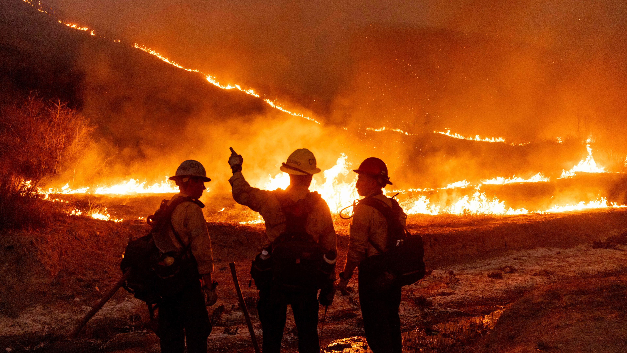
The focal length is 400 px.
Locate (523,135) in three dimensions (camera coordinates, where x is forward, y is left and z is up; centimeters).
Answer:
(5269, -2783, 540)

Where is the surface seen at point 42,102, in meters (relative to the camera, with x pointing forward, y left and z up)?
(22.69, 15.51, 4.25)

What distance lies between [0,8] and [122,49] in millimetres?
23897

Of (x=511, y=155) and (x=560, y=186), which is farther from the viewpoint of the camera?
(x=511, y=155)

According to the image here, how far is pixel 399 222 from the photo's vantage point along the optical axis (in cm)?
364

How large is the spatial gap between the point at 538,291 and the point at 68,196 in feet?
52.3

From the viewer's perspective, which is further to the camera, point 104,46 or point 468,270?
point 104,46

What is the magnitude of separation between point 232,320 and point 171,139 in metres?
26.8

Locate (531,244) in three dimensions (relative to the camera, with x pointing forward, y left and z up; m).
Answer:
(13.06, -7.17, -2.24)

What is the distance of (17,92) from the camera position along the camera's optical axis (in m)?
26.9

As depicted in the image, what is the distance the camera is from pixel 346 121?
43.1 m

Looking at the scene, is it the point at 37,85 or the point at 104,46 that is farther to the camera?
the point at 104,46

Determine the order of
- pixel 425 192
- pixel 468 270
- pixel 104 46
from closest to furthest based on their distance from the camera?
1. pixel 468 270
2. pixel 425 192
3. pixel 104 46

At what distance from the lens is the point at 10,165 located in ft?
40.2

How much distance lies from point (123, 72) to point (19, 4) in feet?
110

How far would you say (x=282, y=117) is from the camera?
3791 centimetres

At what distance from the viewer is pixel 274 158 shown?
2819 cm

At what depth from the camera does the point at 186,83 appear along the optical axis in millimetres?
37969

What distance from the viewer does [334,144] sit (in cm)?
3594

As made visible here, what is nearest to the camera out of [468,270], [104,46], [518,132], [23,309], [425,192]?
[23,309]

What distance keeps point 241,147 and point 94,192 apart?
13.2m

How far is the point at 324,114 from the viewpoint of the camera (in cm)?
4425

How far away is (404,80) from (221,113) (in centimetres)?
3817
